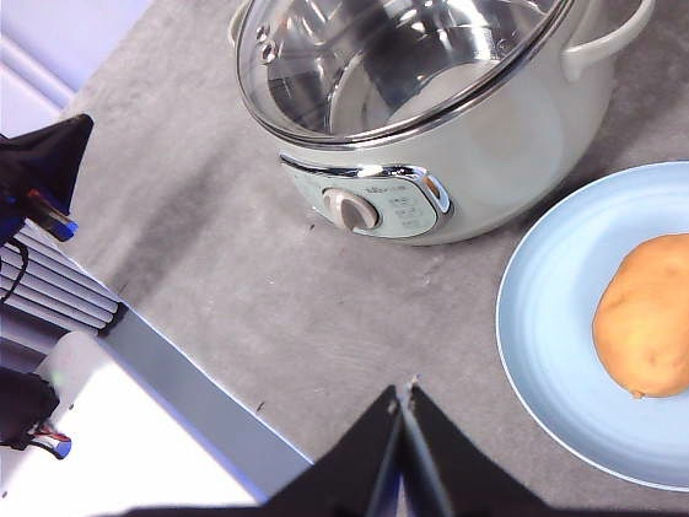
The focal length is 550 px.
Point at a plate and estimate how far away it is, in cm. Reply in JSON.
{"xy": [552, 345], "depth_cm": 35.8}
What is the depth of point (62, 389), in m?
0.508
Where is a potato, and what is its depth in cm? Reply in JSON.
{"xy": [660, 313], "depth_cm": 28.7}
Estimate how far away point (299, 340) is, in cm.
44.4
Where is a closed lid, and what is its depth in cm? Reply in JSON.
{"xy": [394, 60], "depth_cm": 46.1}
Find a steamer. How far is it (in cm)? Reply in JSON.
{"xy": [493, 135], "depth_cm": 31.6}
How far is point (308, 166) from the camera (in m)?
0.351
